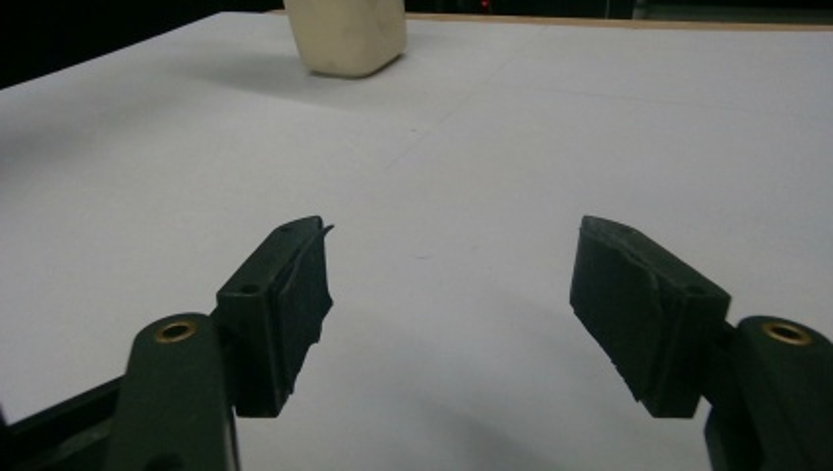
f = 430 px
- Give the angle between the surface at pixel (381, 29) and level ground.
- Roughly 88°.
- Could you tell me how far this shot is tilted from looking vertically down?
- Roughly 49°.
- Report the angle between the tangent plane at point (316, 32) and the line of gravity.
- Roughly 1°.
